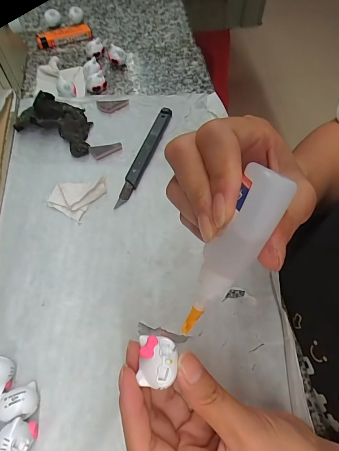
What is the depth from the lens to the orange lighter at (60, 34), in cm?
43.6
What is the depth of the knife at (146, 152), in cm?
33.8
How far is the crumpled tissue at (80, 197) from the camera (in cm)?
30.9
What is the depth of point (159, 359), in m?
0.156
